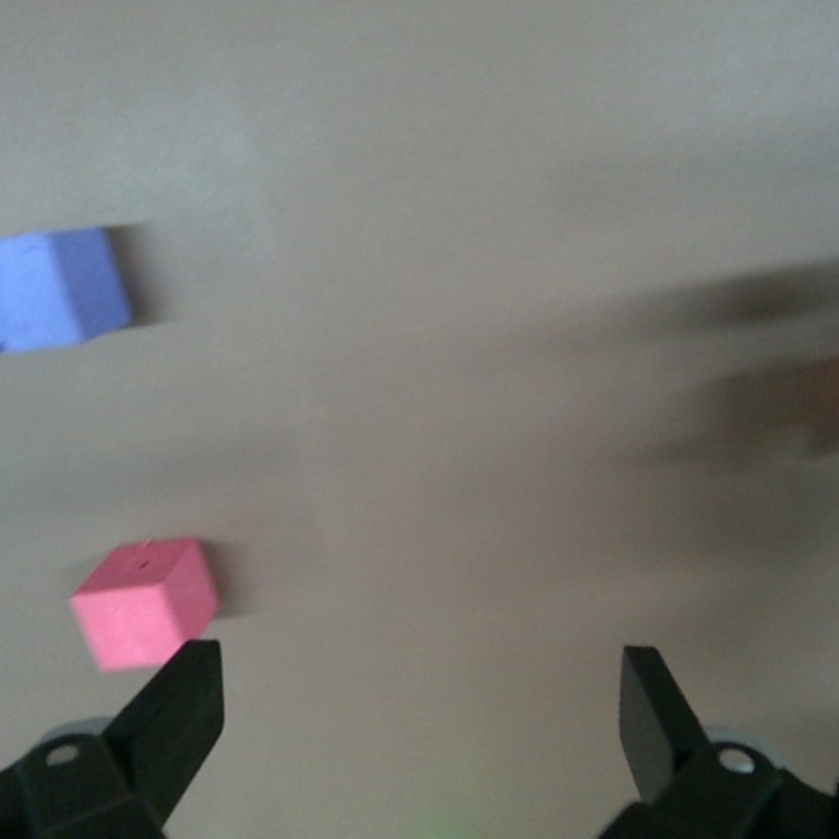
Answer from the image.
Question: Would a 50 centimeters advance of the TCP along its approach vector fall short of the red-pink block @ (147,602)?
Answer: No

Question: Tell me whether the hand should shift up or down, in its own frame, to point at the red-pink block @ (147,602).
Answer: Down

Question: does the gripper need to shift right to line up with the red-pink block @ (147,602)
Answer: No

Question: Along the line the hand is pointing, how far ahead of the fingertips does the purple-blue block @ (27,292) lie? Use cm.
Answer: Around 20.2 centimeters

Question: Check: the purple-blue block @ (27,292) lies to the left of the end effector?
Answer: Yes

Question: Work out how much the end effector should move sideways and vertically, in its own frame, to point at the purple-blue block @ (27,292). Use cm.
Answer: 22.2 centimeters to the left; 11.6 centimeters up

